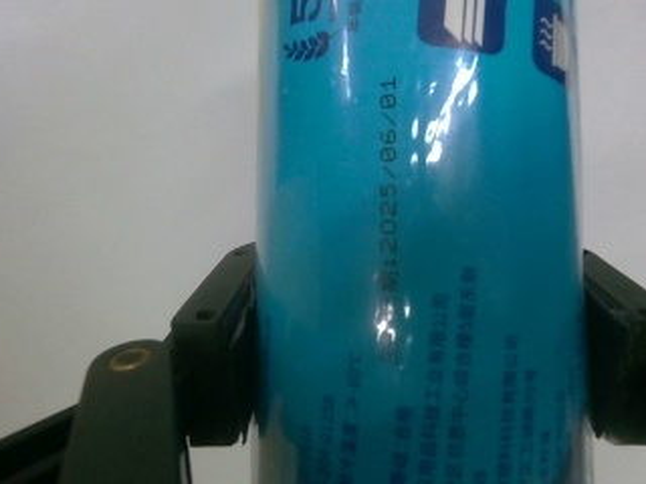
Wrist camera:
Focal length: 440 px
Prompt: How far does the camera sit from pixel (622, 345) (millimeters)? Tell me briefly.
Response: In camera coordinates, pixel (622, 345) has a depth of 63mm.

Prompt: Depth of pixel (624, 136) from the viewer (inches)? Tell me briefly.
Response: Seen from the camera, pixel (624, 136) lies at a depth of 9.4in.

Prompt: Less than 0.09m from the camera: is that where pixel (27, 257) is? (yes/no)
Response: No

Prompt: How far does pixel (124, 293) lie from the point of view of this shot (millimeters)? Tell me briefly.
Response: From the lens, pixel (124, 293) is about 215mm away.

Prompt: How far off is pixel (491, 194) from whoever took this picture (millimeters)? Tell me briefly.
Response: Along the camera's viewing axis, pixel (491, 194) is 61mm out.

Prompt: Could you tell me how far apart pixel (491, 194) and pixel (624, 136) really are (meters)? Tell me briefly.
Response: From pixel (491, 194) to pixel (624, 136) it is 0.242m.

